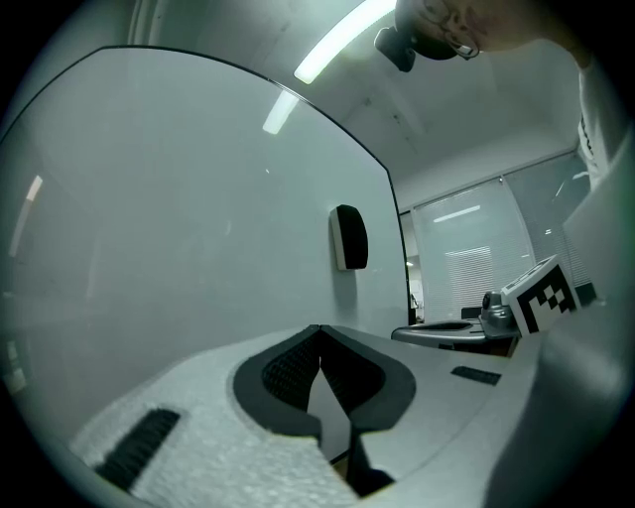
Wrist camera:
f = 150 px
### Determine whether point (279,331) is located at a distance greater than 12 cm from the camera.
yep

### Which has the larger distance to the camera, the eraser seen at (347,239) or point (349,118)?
point (349,118)

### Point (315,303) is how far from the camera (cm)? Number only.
20.6

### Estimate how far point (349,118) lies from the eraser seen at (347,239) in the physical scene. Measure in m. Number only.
2.475

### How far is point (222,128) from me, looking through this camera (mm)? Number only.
163

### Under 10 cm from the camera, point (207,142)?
nope

